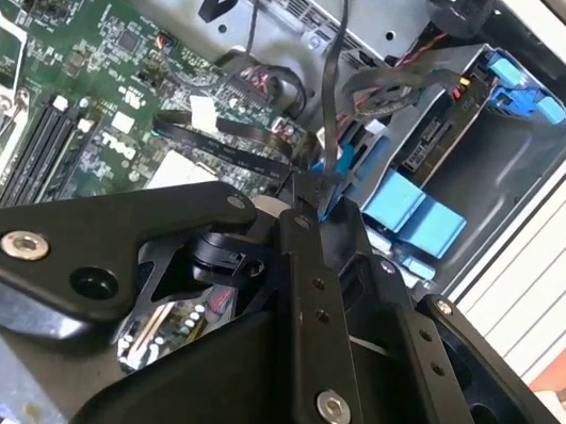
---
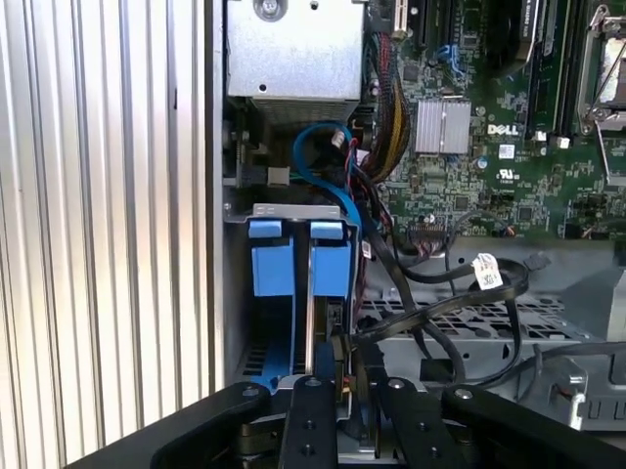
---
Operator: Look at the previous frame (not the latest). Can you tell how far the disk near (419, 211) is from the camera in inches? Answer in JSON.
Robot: {"result_in": 9.0}
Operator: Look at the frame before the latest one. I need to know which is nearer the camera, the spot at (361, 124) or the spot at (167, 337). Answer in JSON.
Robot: {"result": "spot at (361, 124)"}
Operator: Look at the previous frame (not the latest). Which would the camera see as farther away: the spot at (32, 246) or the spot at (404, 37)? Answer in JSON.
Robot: {"result": "spot at (404, 37)"}
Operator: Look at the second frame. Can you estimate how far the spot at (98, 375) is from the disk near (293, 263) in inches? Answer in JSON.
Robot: {"result_in": 11.5}
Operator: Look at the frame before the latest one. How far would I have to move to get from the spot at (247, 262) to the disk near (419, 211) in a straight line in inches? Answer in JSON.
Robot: {"result_in": 5.8}
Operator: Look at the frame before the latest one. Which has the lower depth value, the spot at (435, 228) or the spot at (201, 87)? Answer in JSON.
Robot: {"result": "spot at (435, 228)"}
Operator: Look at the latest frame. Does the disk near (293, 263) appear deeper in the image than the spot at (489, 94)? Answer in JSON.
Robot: {"result": false}
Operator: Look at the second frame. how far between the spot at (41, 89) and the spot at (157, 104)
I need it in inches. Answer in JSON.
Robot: {"result_in": 4.0}
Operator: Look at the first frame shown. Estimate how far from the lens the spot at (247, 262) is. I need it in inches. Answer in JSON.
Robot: {"result_in": 4.2}
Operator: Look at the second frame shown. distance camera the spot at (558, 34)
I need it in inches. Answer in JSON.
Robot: {"result_in": 11.6}
